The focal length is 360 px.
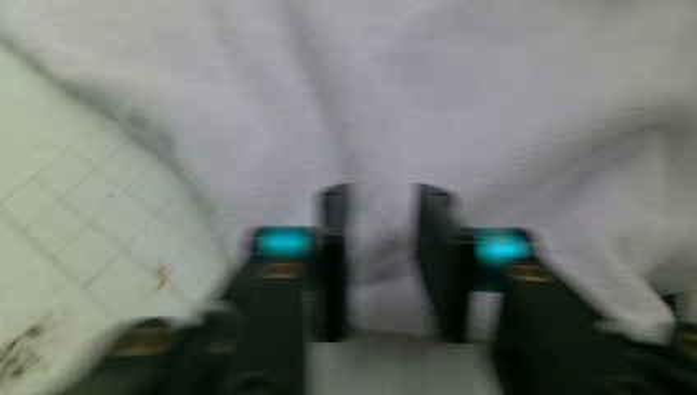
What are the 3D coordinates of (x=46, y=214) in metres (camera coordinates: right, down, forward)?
(-0.139, 0.008, 0.163)

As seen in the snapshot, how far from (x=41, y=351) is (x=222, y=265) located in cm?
7.1

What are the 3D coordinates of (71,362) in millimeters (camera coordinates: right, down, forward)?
(-101, 60, 129)

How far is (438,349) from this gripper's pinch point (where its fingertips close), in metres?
0.051

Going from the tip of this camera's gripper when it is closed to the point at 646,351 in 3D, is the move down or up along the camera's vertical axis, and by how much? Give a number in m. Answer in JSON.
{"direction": "down", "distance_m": 0.016}

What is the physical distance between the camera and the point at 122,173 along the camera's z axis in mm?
172

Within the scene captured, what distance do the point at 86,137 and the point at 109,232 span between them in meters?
0.065

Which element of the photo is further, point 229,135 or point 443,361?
point 229,135

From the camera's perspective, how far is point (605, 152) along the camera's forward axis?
0.162 meters

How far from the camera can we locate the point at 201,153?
172mm

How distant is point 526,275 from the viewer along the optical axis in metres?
0.070

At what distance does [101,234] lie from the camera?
15.6 cm

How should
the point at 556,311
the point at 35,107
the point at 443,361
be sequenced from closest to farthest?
the point at 556,311, the point at 443,361, the point at 35,107

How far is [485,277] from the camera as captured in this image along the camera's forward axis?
0.250 ft

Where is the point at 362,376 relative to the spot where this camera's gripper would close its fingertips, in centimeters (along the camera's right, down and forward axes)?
(-0.5, 5.4, 0.8)

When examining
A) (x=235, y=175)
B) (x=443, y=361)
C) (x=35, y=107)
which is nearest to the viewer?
(x=443, y=361)

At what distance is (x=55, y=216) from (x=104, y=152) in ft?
0.124

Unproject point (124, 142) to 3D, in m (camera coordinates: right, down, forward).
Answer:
(-0.116, -0.028, 0.183)

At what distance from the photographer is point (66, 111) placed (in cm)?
19.7

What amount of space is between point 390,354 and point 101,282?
119mm

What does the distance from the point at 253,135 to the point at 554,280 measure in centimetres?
14.9

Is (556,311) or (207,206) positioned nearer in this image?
(556,311)

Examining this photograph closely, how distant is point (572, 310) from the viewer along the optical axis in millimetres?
61

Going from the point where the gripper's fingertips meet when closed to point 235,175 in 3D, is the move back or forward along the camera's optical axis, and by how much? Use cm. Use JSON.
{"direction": "forward", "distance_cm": 5.2}

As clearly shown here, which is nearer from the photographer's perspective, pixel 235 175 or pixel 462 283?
pixel 462 283

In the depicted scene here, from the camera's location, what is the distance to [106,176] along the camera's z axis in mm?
172

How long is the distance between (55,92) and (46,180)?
0.214ft
